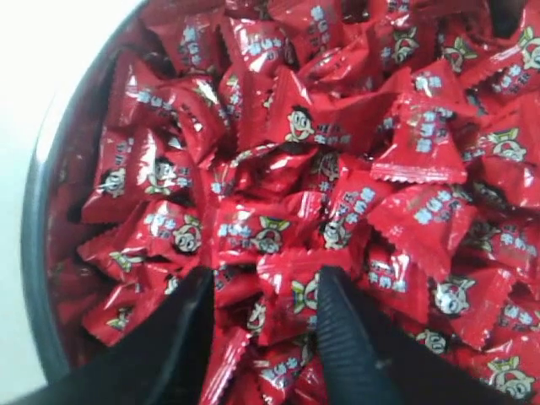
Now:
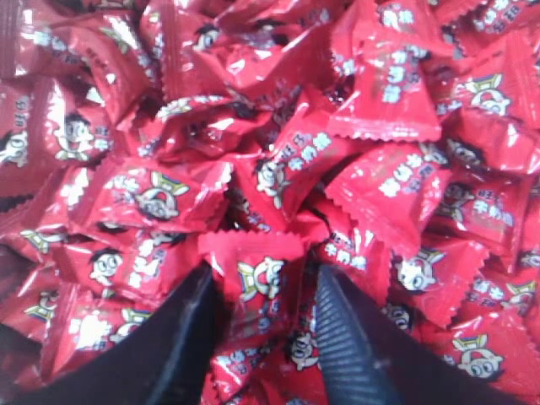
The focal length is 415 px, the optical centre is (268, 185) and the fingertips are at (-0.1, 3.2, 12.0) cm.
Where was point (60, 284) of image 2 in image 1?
[137, 300]
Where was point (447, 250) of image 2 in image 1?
[478, 277]
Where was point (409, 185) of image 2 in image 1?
[440, 215]
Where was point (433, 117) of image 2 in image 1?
[459, 164]
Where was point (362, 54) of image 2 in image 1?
[399, 115]
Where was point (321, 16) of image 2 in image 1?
[367, 83]
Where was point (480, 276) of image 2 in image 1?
[510, 302]
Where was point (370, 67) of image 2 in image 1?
[406, 125]
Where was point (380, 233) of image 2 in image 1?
[414, 256]
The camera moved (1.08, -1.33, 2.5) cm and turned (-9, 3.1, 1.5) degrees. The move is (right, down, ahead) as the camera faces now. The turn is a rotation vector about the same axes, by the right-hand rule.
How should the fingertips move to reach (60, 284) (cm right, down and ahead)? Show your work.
Same point in image 1: (137, 300)
Lens distortion: small
Without the rotation = (137, 300) rotated by (9, -3.1, -1.5) degrees = (119, 237)
Parallax in x = 119 − 60 = 59 px
Pixels from centre = 119 − 268 = -149 px
Depth = (focal length × move right − pixels from centre × move ahead) ÷ parallax = (415 × 1.08 − (-149) × 2.5) ÷ 59 = (448.2 − (-372.5)) ÷ 59 = 820.7 ÷ 59 = 13.9 cm
Right of the camera = (x − centre x) × depth ÷ focal length = (60 − 268) × 13.9 ÷ 415 = -7.0 cm
Down from the camera = (y − centre y) × depth ÷ focal length = (284 − 185) × 13.9 ÷ 415 = 3.3 cm
Offset = (right, down, depth) − fingertips = (-7.0, 3.3, 13.9) − (-0.1, 3.2, 12.0) = (-6.9, 0.1, 1.9) cm
If I closed now, would that point be between the fingertips? no
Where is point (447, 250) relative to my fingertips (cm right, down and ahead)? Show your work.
Same point in image 1: (478, 277)
Lens distortion: small
Without the rotation = (478, 277) rotated by (9, -3.1, -1.5) degrees = (448, 204)
Parallax in y = 204 − 250 = -46 px
Pixels from centre = 204 − 185 = 19 px
Depth = (focal length × move down − pixels from centre × move ahead) ÷ parallax = (415 × (-1.33) − 19 × 2.5) ÷ (-46) = (-551.95 − 47.5) ÷ (-46) = -599.45 ÷ (-46) = 13.0 cm
Right of the camera = (x − centre x) × depth ÷ focal length = (447 − 268) × 13.0 ÷ 415 = 5.6 cm
Down from the camera = (y − centre y) × depth ÷ focal length = (250 − 185) × 13.0 ÷ 415 = 2.0 cm
Offset = (right, down, depth) − fingertips = (5.6, 2.0, 13.0) − (-0.1, 3.2, 12.0) = (5.7, -1.2, 1.0) cm
If I closed now, would that point be between the fingertips? no
